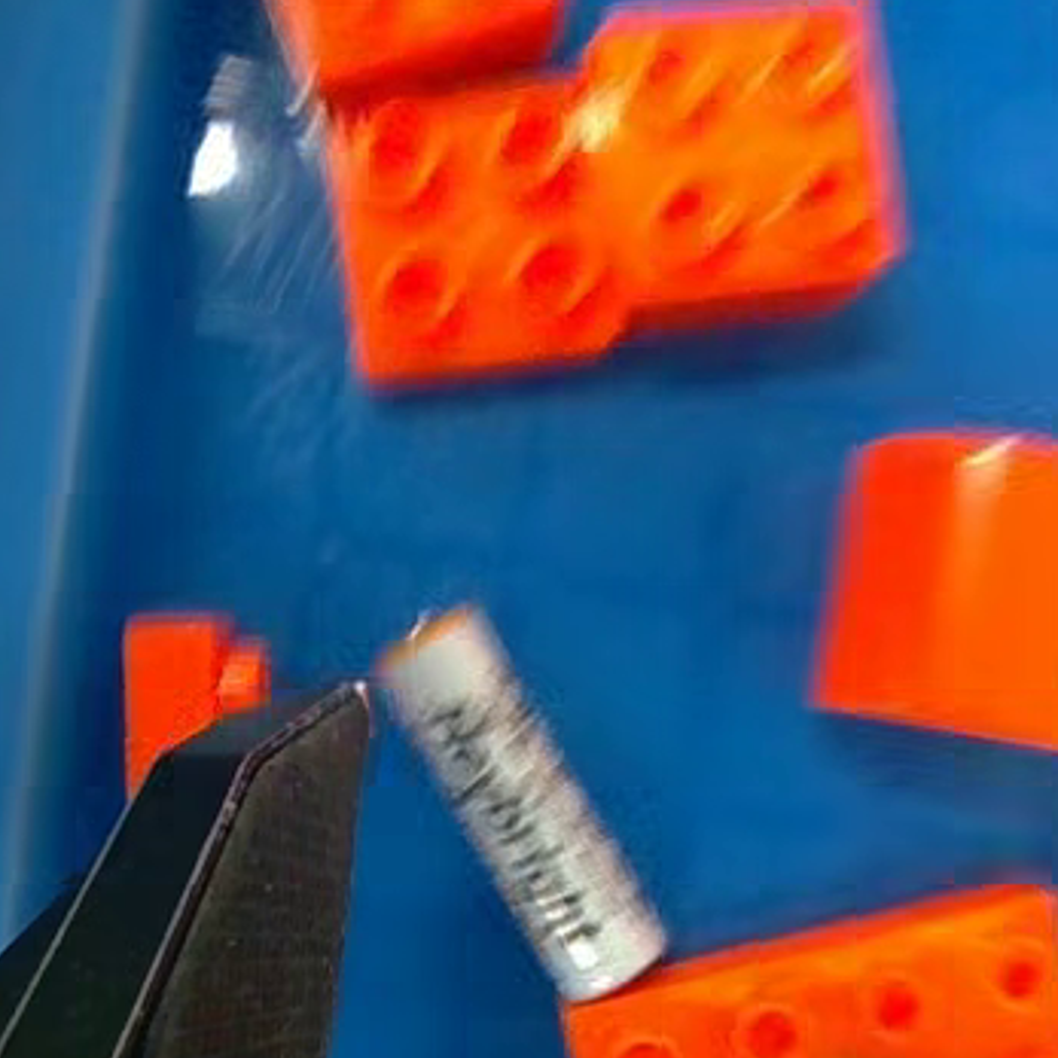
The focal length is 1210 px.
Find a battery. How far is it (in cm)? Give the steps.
Location: (580, 907)
Edges: (418, 626), (624, 982)
Apparent span = sqrt((624 - 418)^2 + (982 - 626)^2) = 411 px
Actual span: about 4.4 cm
Distance = focal length * actual span / apparent span = 1210 * 4.4 / 411 = 13.0 cm
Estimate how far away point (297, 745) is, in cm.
8.1
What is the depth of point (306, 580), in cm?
13.4
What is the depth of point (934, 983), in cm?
12.8
